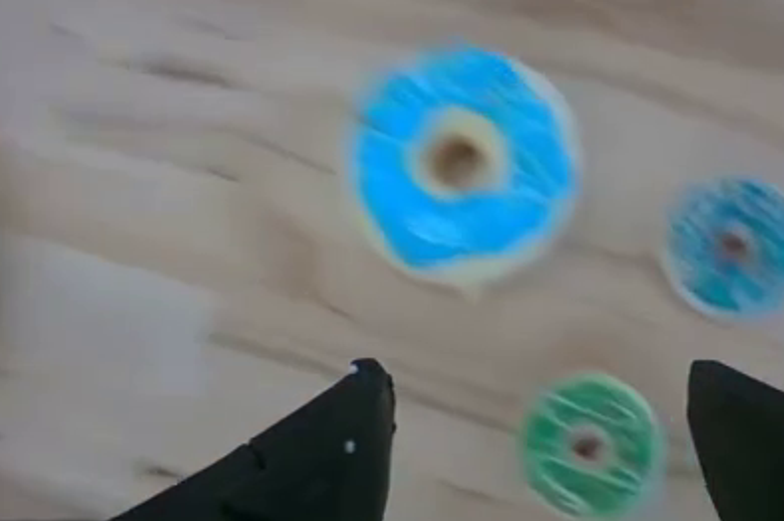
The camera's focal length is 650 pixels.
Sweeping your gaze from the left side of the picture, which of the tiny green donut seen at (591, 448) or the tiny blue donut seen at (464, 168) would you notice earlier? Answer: The tiny blue donut
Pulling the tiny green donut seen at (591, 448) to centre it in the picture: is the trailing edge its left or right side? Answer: Right
